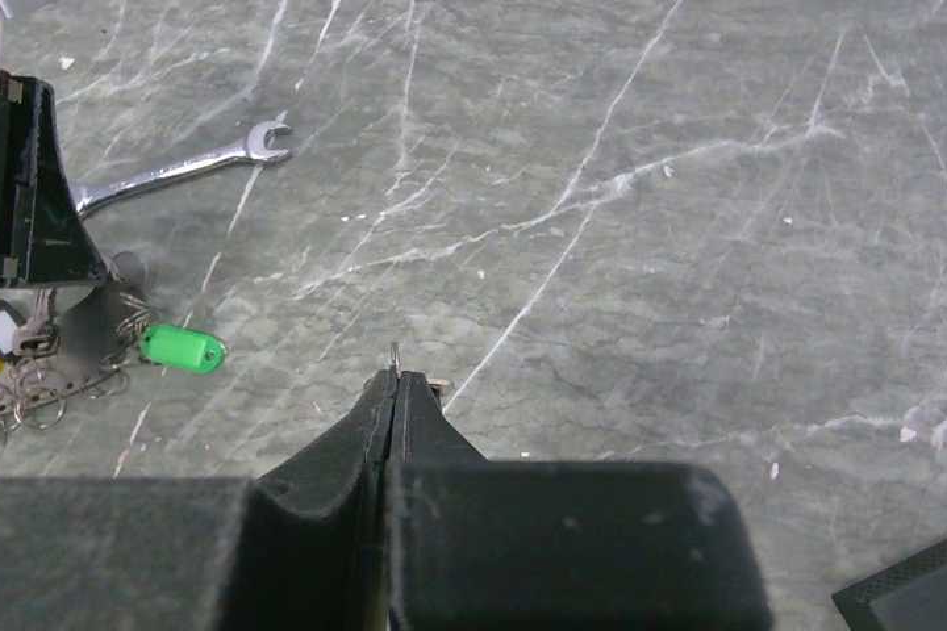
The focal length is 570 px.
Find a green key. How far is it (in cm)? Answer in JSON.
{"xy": [175, 347], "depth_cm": 32.4}
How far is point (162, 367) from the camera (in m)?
0.332
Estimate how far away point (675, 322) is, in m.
0.327
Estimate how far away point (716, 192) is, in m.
0.356
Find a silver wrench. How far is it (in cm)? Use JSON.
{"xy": [249, 151], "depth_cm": 37.7}
